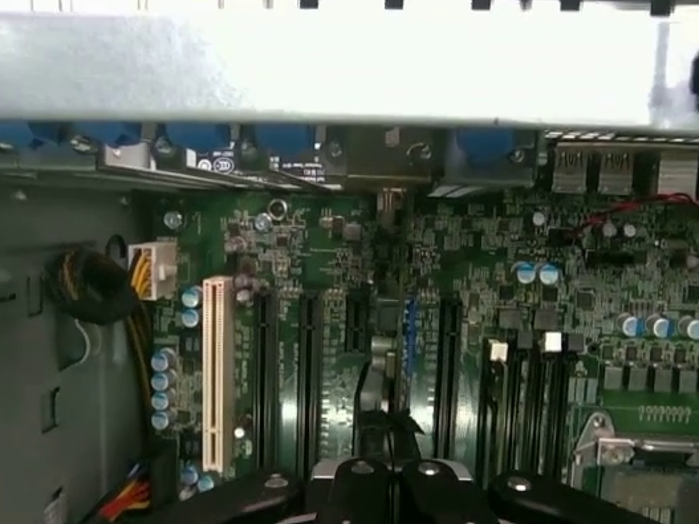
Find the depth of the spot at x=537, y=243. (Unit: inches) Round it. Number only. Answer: 9
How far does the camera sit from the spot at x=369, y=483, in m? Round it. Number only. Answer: 0.10
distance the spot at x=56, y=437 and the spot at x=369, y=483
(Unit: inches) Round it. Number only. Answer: 6
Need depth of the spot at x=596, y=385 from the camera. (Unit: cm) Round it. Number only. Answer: 22
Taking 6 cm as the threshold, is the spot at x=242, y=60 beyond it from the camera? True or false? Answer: true
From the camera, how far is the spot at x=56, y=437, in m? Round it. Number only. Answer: 0.19
